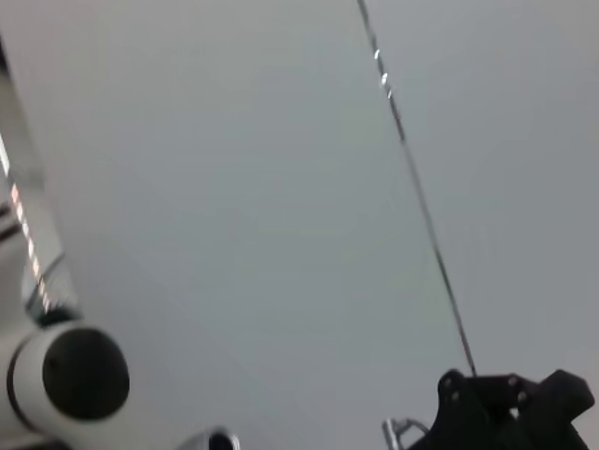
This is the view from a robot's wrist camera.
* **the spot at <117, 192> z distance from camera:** 90.1 centimetres
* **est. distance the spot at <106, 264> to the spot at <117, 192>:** 8.1 centimetres
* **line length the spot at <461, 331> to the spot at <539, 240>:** 12.7 centimetres
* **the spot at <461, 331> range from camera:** 83.6 centimetres
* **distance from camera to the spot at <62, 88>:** 91.3 centimetres
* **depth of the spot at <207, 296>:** 88.2 centimetres
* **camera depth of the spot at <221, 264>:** 87.8 centimetres
